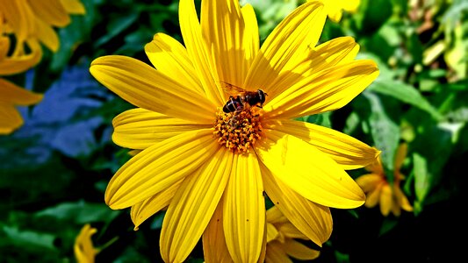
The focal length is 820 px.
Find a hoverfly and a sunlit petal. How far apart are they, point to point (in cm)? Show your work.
Hoverfly: pixel (241, 101), depth ≈ 25.2 cm
Sunlit petal: pixel (159, 167), depth ≈ 23.8 cm
Offset across the image ≈ 3.1 cm
Depth offset = 25.2 - 23.8 = 1.4 cm
Straight-line distance = √(offset across the image² + depth offset²) = √(3.1² + 1.4²) = 3.4 cm
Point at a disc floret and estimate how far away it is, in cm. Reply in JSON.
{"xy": [238, 129], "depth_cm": 25.6}
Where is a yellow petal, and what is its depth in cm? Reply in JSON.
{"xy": [151, 88], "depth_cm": 23.9}
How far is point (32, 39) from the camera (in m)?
0.35
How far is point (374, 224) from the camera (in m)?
0.33
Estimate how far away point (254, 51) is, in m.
0.25
